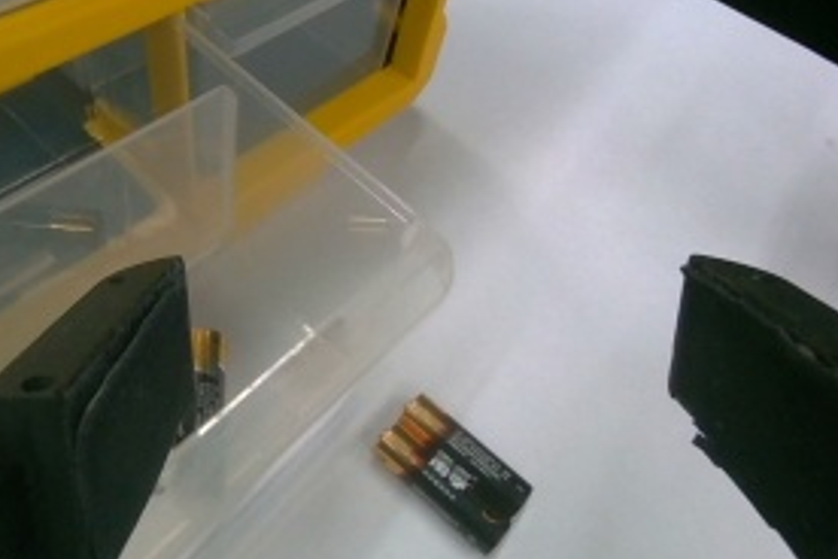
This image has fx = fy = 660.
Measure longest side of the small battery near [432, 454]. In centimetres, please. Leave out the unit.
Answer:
5
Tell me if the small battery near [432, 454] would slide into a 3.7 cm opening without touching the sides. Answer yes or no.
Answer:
yes
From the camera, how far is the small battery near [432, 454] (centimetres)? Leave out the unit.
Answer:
22
